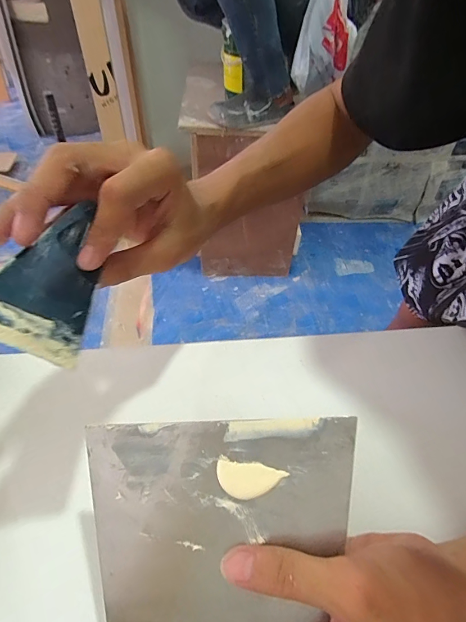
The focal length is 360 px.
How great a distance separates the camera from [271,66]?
1.009 meters

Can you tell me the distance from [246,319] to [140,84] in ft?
4.281

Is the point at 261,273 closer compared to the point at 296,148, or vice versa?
the point at 296,148

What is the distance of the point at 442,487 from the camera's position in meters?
0.245

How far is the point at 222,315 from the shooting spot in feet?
4.703

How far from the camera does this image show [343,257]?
67.00 inches

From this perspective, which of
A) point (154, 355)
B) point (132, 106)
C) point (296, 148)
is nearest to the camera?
point (154, 355)

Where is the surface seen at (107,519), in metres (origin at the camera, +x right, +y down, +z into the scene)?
(-0.065, 0.109, 0.191)

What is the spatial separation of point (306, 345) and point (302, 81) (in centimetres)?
91.9

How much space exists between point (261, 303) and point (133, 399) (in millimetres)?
1219

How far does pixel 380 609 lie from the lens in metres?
0.148

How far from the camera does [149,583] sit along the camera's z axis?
7.22 inches

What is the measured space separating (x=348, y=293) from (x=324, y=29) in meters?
0.932

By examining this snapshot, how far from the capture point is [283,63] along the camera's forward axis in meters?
1.017

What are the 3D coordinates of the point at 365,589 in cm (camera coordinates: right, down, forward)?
(5.7, 11.9, 14.9)

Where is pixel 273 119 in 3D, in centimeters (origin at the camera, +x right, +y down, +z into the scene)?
(12.9, -59.8, 111.8)

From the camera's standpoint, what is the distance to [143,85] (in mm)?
1812

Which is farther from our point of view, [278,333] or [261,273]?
[261,273]

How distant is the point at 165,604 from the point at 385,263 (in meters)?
1.721

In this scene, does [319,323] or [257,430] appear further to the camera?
[319,323]

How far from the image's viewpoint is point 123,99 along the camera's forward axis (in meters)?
1.686

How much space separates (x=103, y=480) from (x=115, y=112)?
1.187 meters

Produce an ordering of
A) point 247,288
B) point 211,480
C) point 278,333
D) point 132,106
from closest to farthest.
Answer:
point 211,480 → point 278,333 → point 247,288 → point 132,106
